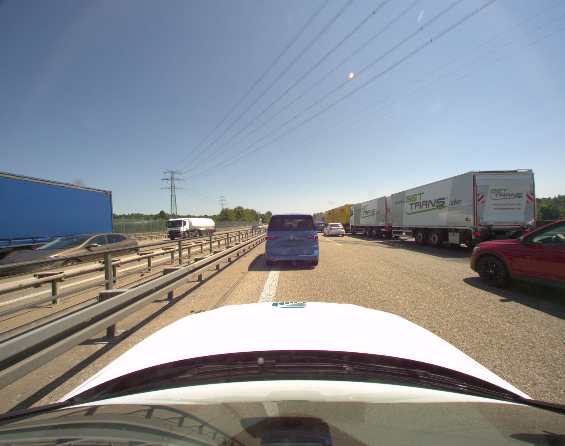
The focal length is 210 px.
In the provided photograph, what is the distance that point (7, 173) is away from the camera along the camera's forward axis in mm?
8211

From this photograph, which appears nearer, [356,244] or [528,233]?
[528,233]

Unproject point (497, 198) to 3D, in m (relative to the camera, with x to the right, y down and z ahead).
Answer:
(9.25, -0.99, 9.25)

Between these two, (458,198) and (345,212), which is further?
(345,212)

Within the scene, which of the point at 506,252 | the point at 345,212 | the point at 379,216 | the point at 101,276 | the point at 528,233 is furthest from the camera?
the point at 345,212

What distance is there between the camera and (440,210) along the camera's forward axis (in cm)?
1123

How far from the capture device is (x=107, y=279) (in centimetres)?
600

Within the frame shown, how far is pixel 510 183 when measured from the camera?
923 cm

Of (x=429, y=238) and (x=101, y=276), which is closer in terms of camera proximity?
(x=101, y=276)

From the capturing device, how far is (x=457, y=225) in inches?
392

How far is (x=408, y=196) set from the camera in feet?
46.4

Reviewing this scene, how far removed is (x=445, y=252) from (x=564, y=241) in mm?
6609

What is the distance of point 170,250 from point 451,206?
12776 mm

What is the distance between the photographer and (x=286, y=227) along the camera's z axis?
23.4ft

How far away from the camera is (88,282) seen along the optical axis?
6131 mm

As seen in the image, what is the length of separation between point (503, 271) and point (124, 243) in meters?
12.7

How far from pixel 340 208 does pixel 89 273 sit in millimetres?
30901

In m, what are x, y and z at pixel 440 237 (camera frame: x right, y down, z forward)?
(8.28, 0.85, 11.35)

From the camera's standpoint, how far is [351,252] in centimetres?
1053

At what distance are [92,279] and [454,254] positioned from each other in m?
13.9

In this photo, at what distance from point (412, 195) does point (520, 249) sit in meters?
10.3

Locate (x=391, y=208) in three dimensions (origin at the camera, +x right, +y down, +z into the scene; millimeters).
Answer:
(8142, -1015, 16358)

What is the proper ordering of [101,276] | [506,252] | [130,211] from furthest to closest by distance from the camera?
[130,211], [101,276], [506,252]
